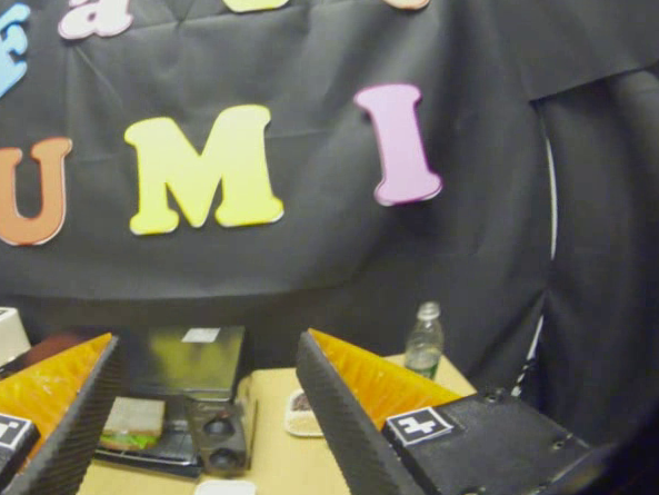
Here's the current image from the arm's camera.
Tell me the distance between the camera and the spot at [99, 197].
Answer:
27.1 in or so.
Tell me the distance between the camera and the spot at [131, 461].
Answer:
14.7 in or so.
Tell me the distance between the camera and the spot at [428, 101].
Answer:
30.9 in or so.
Tell me the distance between the camera and the spot at [101, 384].
Answer:
4.0 in or so.
